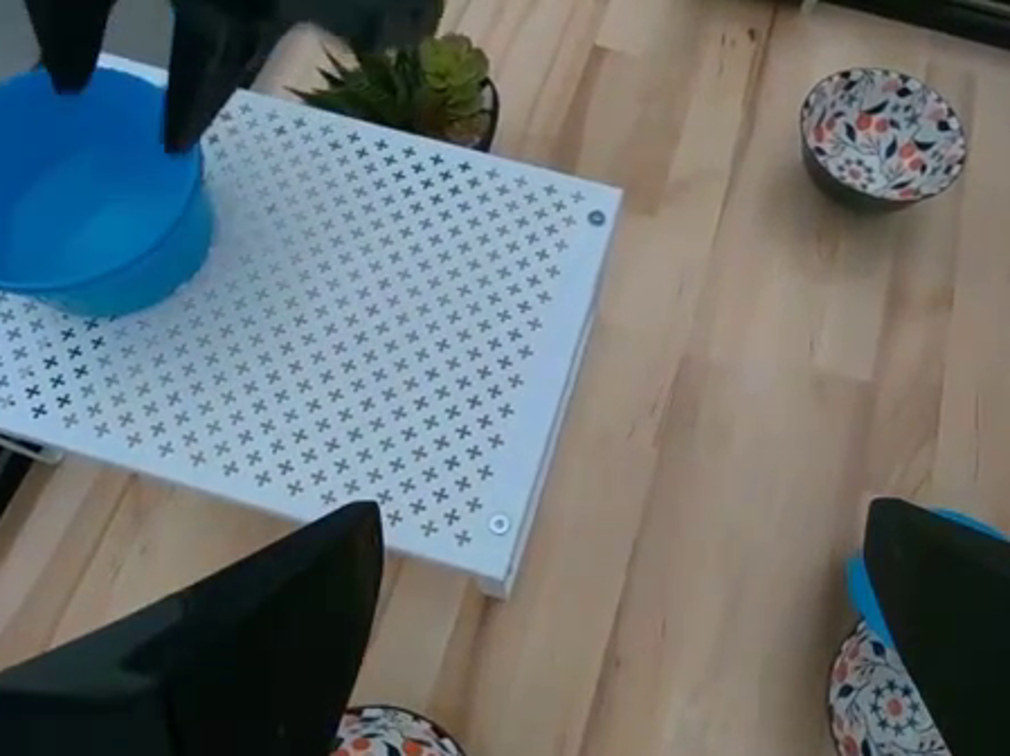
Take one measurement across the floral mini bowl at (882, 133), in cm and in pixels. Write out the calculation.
True size ≈ 11.4 cm
Edge pixels: (804, 139), (966, 139)
Size in the image = 966 - 804 = 162 px
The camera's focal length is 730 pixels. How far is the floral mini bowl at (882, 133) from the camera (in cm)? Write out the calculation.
Distance from the camera = focal length * true size / size in the image = 730 * 11.4 / 162 = 51.4 cm
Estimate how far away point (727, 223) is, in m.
0.56
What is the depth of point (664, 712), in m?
0.44
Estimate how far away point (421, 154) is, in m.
0.40
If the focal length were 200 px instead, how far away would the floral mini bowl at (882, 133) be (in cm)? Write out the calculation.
Distance from the camera = focal length * true size / size in the image = 200 * 11.4 / 162 = 14.1 cm
